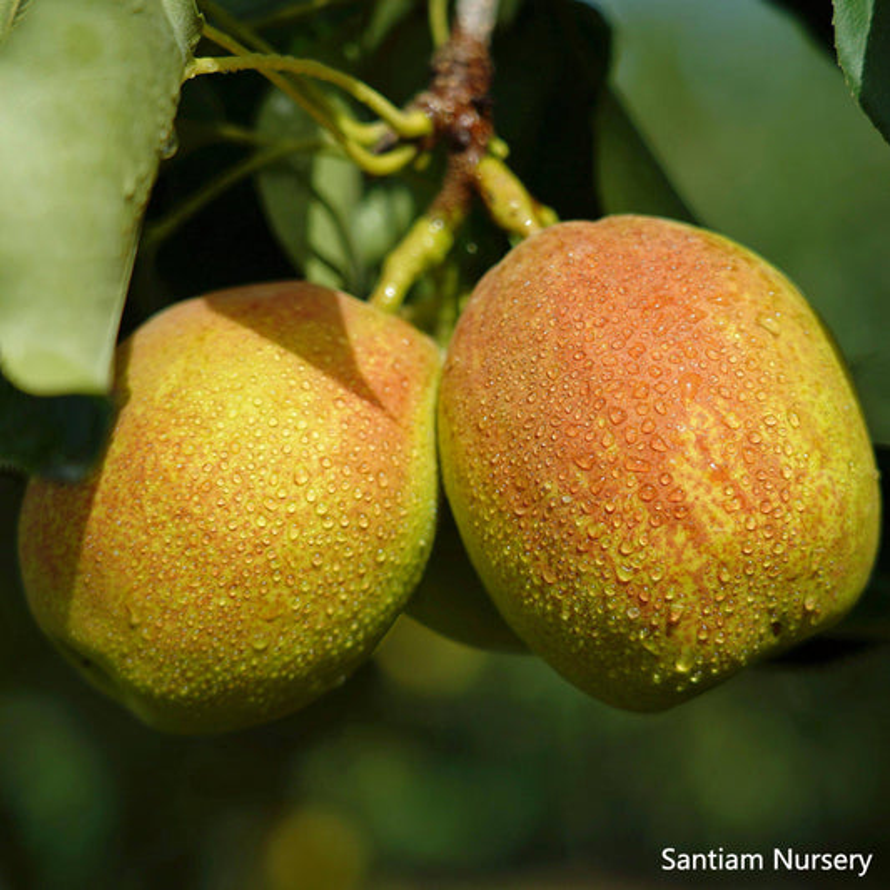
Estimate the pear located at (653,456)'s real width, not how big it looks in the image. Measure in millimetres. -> 74
